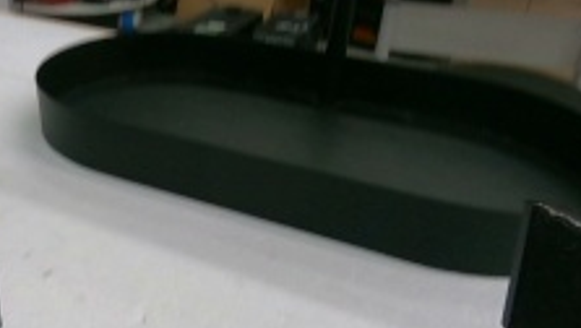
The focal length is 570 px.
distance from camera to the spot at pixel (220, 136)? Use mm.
316
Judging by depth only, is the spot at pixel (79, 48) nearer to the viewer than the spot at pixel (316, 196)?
nope
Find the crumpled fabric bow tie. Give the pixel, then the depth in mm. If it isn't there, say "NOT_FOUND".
NOT_FOUND
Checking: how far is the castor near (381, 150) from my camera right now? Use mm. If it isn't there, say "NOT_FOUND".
NOT_FOUND
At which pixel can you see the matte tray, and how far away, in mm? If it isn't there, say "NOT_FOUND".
(342, 154), 315 mm
